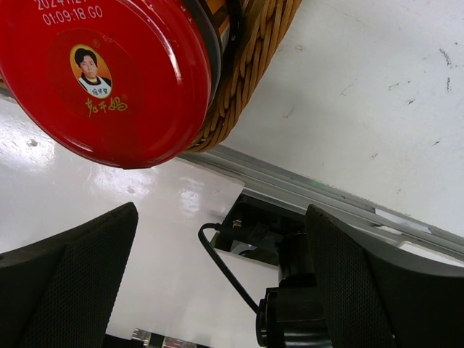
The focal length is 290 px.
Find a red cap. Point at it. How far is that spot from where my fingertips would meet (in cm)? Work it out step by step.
Where the fingertips would meet: pixel (220, 209), depth: about 14.9 cm
Red cap: pixel (110, 75), depth: about 8.1 cm
Forward = object depth - fingertip depth = 8.1 - 14.9 = -6.8 cm
Right of the fingertips: about -2.9 cm
Down from the fingertips: about -4.6 cm
Total distance = sqrt(forward^2 + right^2 + down^2) = sqrt((-6.8)^2 + (-2.9)^2 + (-4.6)^2) = 8.7 cm
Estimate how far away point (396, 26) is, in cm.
19.0
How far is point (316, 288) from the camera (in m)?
0.252
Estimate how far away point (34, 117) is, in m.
0.093
